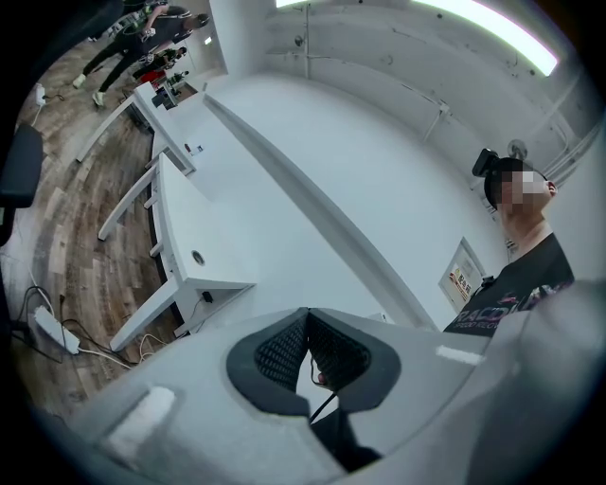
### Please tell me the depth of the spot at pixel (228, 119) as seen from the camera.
155.2 centimeters

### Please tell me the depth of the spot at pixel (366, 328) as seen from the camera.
7.1 centimeters

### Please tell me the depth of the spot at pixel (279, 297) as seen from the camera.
86.2 centimeters

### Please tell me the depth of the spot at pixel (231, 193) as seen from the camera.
111.6 centimeters

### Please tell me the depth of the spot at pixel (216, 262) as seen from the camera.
56.2 centimeters

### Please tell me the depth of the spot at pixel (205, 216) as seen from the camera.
77.6 centimeters

